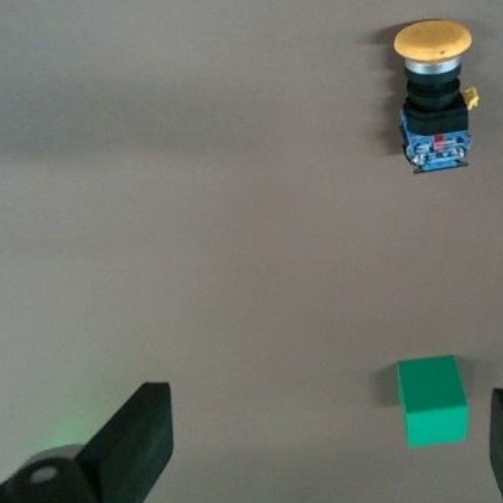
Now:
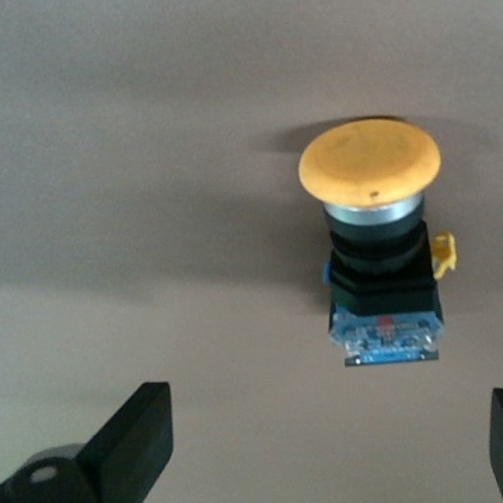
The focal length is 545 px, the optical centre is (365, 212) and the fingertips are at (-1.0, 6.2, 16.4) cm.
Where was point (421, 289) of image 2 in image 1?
[459, 115]
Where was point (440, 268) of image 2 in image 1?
[469, 104]
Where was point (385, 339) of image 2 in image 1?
[438, 152]
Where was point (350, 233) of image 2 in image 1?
[424, 80]
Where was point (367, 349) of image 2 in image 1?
[428, 160]
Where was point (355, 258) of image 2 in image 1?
[424, 97]
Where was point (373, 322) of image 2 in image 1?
[432, 140]
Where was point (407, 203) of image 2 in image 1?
[455, 61]
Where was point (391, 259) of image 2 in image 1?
[445, 96]
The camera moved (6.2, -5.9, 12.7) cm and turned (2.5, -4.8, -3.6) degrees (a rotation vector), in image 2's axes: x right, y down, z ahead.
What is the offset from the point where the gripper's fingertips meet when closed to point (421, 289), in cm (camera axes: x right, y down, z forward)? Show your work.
In image 1: (459, 115)
Lens distortion: small
With the camera's turn undone = (459, 115) rotated by (-2.5, 4.8, 3.6) degrees = (511, 145)
Disparity in y = 145 - 289 = -144 px
Pixels from centre = 145 - 212 = -67 px
Depth = (focal length * move down - pixels from centre * move ahead) / disparity = (545 * (-5.9) - (-67) * 12.7) / (-144) = (-3215.5 - (-850.9)) / (-144) = -2364.6 / (-144) = 16.4 cm
Right of the camera = (x - centre x) * depth / focal length = (421 - 365) * 16.4 / 545 = 1.7 cm
Down from the camera = (y - centre y) * depth / focal length = (289 - 212) * 16.4 / 545 = 2.3 cm
Offset = (right, down, depth) - fingertips = (1.7, 2.3, 16.4) - (-1.0, 6.2, 16.4) = (2.7, -3.9, 0.0) cm
Between the fingers? no
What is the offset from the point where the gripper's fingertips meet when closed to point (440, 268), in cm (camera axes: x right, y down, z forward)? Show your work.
In image 1: (469, 104)
Lens distortion: small
With the camera's turn undone = (469, 104) rotated by (-2.5, 4.8, 3.6) degrees = (522, 135)
Disparity in y = 135 - 268 = -133 px
Pixels from centre = 135 - 212 = -77 px
Depth = (focal length * move down - pixels from centre * move ahead) / disparity = (545 * (-5.9) - (-77) * 12.7) / (-133) = (-3215.5 - (-977.9)) / (-133) = -2237.6 / (-133) = 16.8 cm
Right of the camera = (x - centre x) * depth / focal length = (440 - 365) * 16.8 / 545 = 2.3 cm
Down from the camera = (y - centre y) * depth / focal length = (268 - 212) * 16.8 / 545 = 1.7 cm
Offset = (right, down, depth) - fingertips = (2.3, 1.7, 16.8) - (-1.0, 6.2, 16.4) = (3.3, -4.5, 0.4) cm
Between the fingers? no
